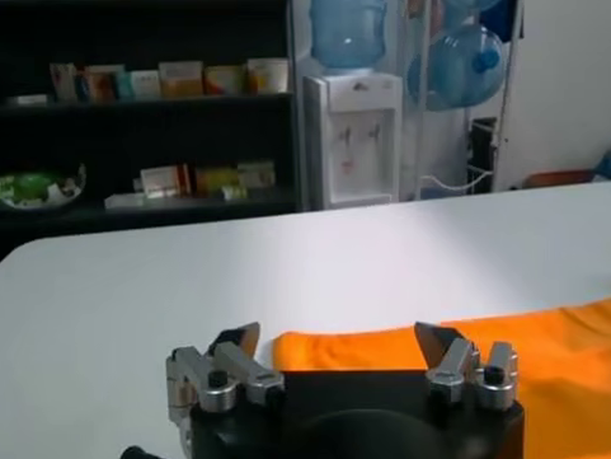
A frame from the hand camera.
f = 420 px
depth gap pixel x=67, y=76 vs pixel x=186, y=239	1035 mm.
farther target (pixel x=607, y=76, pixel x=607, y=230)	Pixel x=607, y=76.
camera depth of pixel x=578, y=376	269 mm.
